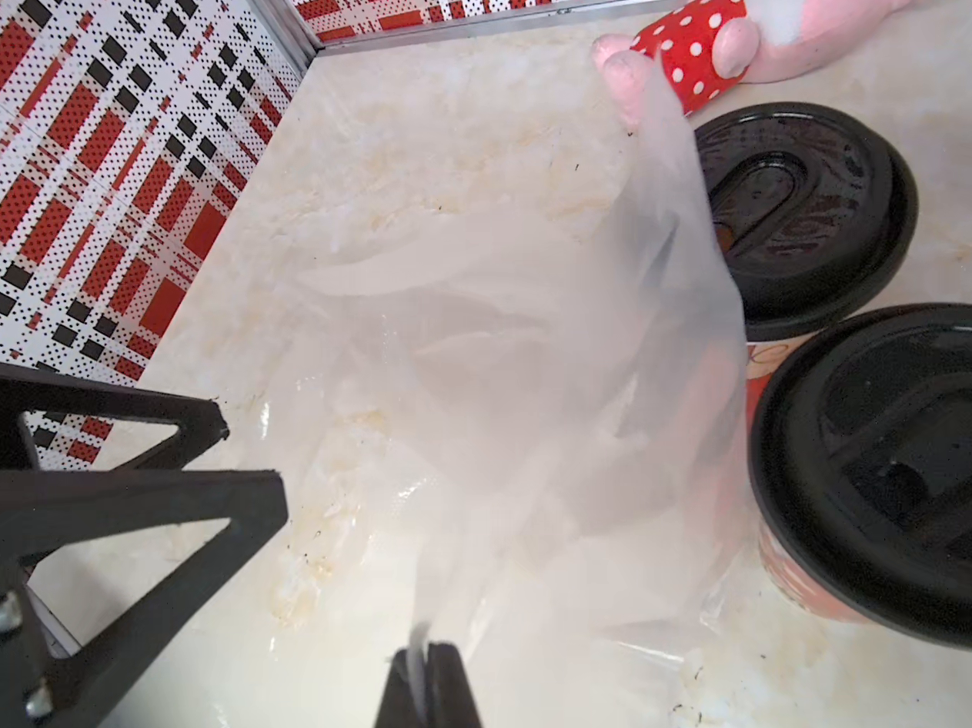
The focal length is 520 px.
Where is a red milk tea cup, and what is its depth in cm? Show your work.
Pixel: (956, 471)
Opposite edges: (951, 303), (951, 646)
Size in the image = 646 - 303 = 343 px
True size ~ 8.3 cm
Distance = focal length * true size / size in the image = 520 * 8.3 / 343 = 12.6 cm
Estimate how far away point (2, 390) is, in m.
0.161
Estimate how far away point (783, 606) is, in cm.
27.8
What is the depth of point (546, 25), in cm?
54.1
